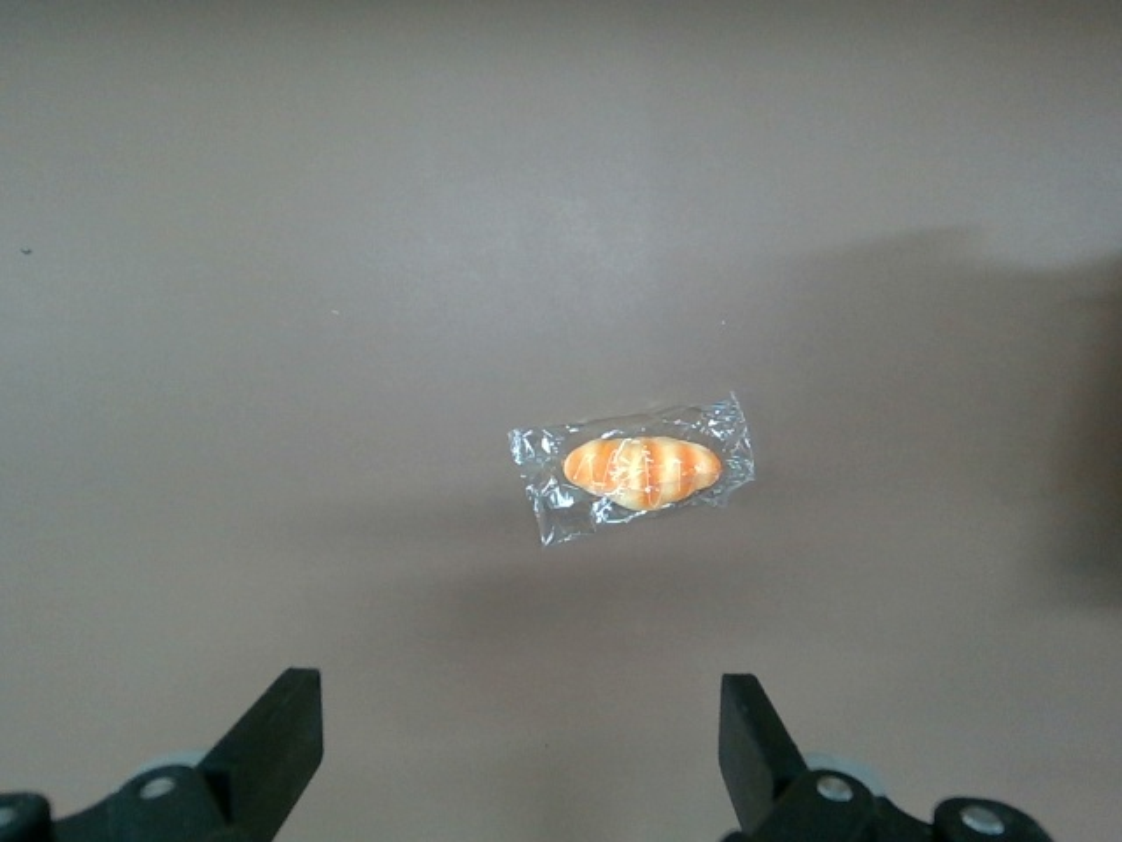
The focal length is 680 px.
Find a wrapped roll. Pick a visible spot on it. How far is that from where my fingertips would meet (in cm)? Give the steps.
Where the fingertips would meet: pixel (515, 648), depth ≈ 16.3 cm
Wrapped roll: pixel (640, 467), depth ≈ 55.8 cm
Ahead = object depth − fingertip depth = 55.8 − 16.3 = 39.5 cm
Right of the fingertips ≈ 7.3 cm
Down from the fingertips ≈ -2.2 cm
Straight-line distance = √(ahead² + right² + down²) = √(39.5² + 7.3² + (-2.2)²) = 40.2 cm
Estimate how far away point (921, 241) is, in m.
0.572
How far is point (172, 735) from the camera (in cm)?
59.9
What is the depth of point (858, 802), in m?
0.098
